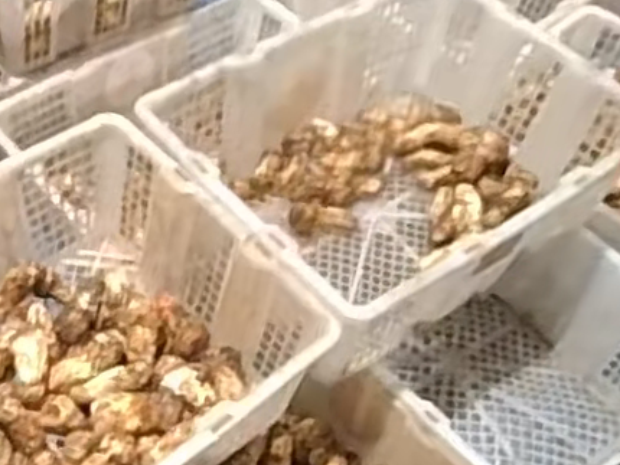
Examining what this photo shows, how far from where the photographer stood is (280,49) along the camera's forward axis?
1.112 metres

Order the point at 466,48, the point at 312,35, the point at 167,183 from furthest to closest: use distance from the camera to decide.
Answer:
the point at 466,48
the point at 312,35
the point at 167,183

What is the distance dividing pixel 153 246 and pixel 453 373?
445 millimetres

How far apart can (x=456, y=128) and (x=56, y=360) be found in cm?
57.6

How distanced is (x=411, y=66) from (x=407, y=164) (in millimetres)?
181

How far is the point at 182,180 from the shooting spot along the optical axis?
0.941 metres

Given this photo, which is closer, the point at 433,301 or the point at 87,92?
the point at 433,301

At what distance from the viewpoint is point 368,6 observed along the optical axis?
47.09 inches

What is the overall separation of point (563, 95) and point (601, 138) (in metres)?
0.069

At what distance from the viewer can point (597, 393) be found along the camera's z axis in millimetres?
1268

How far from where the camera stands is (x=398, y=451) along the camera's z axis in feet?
3.456

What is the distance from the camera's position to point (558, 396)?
49.13 inches

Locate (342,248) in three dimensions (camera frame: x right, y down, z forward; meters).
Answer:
(0.035, 0.020, 1.113)

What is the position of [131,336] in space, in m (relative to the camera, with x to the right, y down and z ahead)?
(-0.179, 0.104, 0.929)

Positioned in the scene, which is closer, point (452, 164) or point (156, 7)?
point (452, 164)

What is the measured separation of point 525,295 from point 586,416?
0.608 ft

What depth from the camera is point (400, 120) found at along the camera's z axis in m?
1.255

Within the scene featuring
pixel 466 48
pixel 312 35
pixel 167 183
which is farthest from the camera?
pixel 466 48

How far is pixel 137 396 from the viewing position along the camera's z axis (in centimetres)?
91.0

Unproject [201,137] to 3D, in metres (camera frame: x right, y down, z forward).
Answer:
(-0.129, -0.110, 1.112)

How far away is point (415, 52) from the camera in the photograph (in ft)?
4.332

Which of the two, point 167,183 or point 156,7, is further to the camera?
point 156,7

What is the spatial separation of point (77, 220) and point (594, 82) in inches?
24.34
